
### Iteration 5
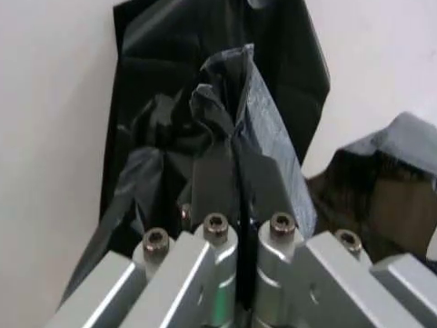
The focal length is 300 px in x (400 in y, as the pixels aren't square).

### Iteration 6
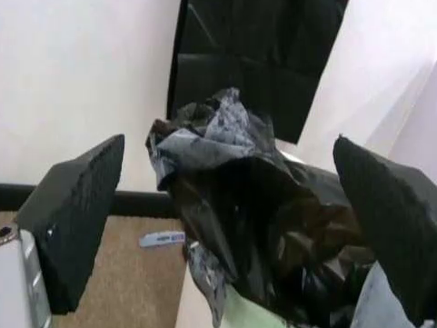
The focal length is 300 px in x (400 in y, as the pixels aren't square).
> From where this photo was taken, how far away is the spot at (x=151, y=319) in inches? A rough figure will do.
21
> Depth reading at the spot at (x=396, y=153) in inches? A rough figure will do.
32
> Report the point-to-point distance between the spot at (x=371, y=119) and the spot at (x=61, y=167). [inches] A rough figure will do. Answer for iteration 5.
22
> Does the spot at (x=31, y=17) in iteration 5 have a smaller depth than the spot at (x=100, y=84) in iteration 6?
yes
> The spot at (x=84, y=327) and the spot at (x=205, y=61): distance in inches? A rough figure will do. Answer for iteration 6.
16
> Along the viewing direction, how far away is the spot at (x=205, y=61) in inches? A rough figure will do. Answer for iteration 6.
21
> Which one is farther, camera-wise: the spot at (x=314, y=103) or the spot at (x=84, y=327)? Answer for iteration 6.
spot at (x=314, y=103)
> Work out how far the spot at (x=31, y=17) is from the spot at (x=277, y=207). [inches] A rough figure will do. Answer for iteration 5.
12
